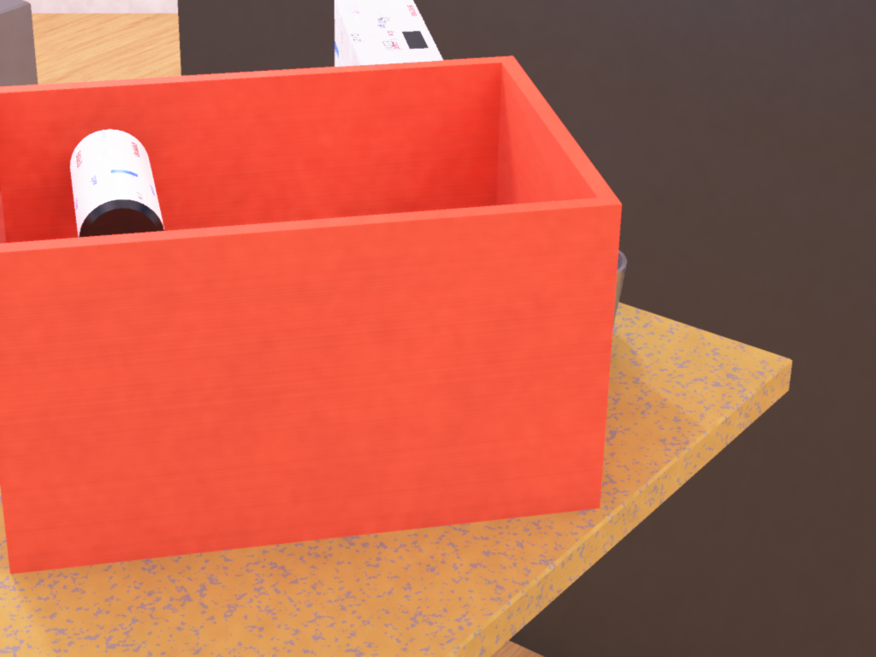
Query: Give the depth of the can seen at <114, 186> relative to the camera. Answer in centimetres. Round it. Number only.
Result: 116
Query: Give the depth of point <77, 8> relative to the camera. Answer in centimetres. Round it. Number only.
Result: 415
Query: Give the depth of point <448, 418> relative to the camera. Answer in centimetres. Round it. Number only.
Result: 116
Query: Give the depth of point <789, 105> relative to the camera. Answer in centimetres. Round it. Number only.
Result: 170
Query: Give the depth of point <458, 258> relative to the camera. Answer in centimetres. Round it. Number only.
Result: 111
